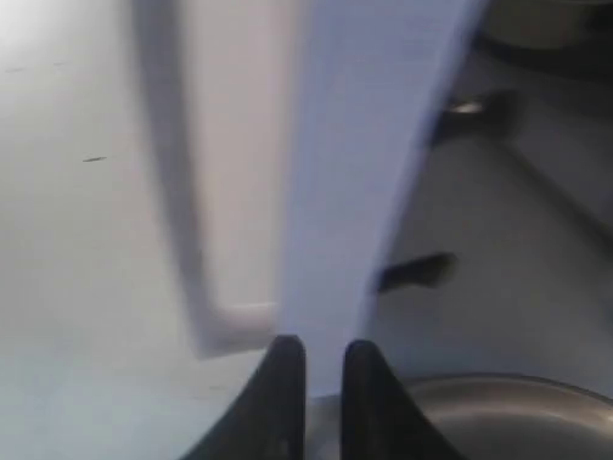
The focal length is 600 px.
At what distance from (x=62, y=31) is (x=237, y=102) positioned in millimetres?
148

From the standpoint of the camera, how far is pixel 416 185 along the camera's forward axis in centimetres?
39.3

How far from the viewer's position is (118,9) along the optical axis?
472 mm

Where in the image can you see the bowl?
(558, 12)

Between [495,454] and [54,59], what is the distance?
1.245ft

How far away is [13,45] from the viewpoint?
1.436 ft

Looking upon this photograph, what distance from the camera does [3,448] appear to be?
0.279 metres

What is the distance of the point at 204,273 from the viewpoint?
343 millimetres

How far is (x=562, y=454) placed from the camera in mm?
272

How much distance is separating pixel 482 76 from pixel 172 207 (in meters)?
0.216

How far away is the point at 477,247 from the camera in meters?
0.364

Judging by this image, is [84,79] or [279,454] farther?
[84,79]

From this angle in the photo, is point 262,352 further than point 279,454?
Yes

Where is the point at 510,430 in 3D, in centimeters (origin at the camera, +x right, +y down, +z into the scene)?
(9.3, 9.1, 27.4)

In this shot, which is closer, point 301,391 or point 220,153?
point 301,391

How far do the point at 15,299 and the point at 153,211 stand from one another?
3.45 inches

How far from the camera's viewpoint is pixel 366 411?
0.088m

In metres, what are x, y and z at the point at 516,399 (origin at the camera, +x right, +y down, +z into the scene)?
(0.102, 0.083, 0.291)
